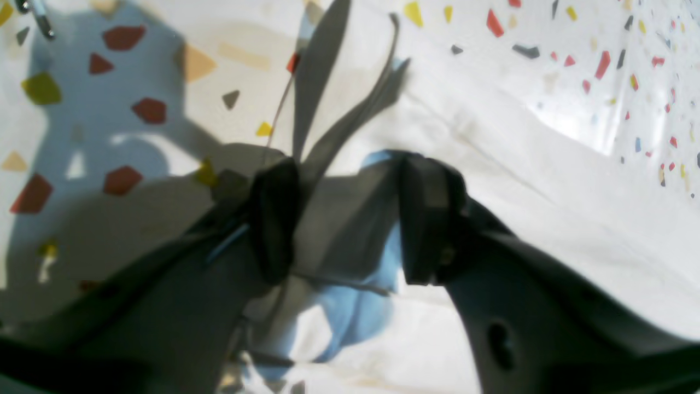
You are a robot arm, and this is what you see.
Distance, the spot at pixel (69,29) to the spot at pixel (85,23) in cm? 0.4
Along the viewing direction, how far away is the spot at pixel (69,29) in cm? 7.9
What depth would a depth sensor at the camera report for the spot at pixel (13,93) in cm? 7.6
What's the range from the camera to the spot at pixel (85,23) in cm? 8.1
